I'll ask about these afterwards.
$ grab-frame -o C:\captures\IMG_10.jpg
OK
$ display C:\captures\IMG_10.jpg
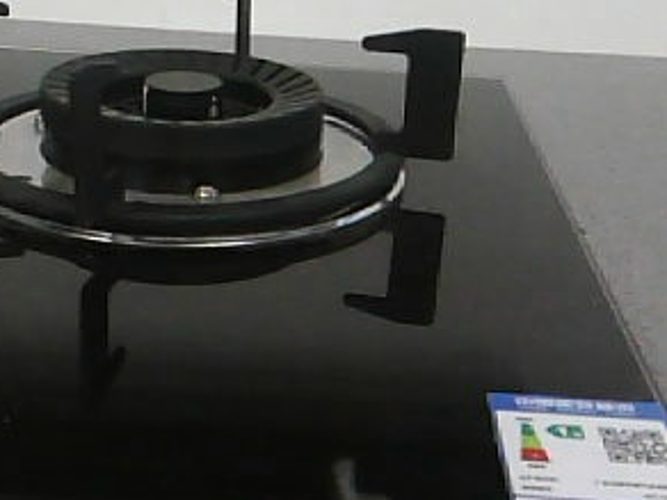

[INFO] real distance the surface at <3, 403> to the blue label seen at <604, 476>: 6 inches.
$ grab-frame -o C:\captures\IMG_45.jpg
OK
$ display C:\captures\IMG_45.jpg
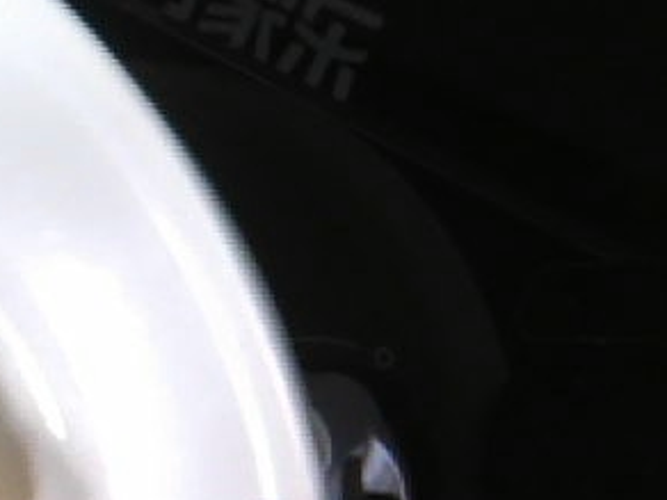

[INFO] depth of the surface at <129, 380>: 5 inches.
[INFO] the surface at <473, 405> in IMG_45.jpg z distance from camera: 7 inches.
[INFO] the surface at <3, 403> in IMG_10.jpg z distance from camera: 11 inches.
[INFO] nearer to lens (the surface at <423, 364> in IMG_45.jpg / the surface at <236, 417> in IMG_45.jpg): The surface at <236, 417> in IMG_45.jpg.
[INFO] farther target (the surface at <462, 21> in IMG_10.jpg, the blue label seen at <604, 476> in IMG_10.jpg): The surface at <462, 21> in IMG_10.jpg.
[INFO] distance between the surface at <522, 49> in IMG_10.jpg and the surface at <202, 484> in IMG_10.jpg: 20 inches.
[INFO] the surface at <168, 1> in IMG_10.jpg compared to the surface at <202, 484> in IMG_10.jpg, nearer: The surface at <202, 484> in IMG_10.jpg.
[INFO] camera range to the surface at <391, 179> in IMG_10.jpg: 17 inches.
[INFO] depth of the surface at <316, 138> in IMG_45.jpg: 7 inches.
